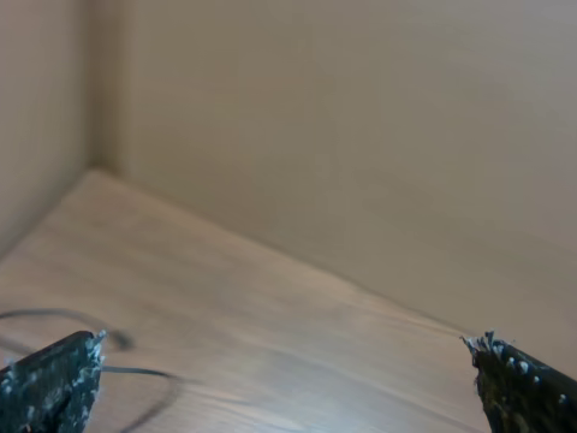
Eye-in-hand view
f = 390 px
> Which one is more in the foreground, the spot at pixel x=48, y=54 or the spot at pixel x=457, y=308? Answer in JSON.
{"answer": "spot at pixel x=48, y=54"}
> Work out how far the spot at pixel x=337, y=23 is from the spot at pixel x=48, y=54. Use centimeters. Answer in JSON.
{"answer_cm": 35.8}
> What is the direct line distance between the spot at pixel x=450, y=337 and the spot at pixel x=290, y=334 in centimeters? Answer in JSON.
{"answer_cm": 30.5}
> farther from camera: the spot at pixel x=290, y=334 or the spot at pixel x=547, y=129? Answer in JSON.
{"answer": "spot at pixel x=290, y=334"}
> Report the point-to-point distance between the spot at pixel x=547, y=129 and the spot at pixel x=457, y=308. Use centimeters. Answer in JSON.
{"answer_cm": 36.1}
> The spot at pixel x=450, y=337 is how far from the camera in centimeters? Answer in JSON.
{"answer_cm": 69.8}
> How much distance separates the camera from the spot at pixel x=337, y=23 in centimeters? Answer in JSON.
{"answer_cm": 41.1}
